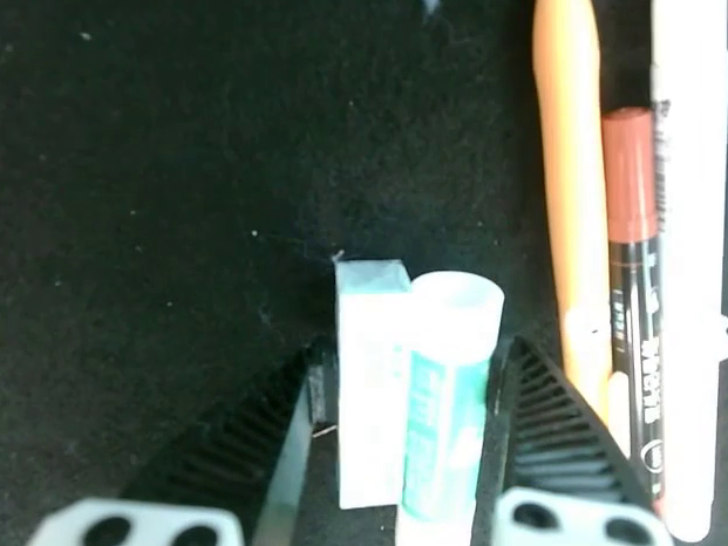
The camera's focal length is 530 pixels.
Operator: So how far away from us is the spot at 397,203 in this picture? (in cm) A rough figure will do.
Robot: About 13 centimeters from the camera.
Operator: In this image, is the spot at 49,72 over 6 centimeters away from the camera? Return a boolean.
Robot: true
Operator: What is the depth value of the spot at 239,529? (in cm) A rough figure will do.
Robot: I'd say 7 centimeters.
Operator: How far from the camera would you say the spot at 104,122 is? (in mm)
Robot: Somewhere near 122 millimeters.
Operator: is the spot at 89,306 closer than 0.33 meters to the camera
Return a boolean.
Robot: true
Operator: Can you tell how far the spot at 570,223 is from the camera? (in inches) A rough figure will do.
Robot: Roughly 5 inches.
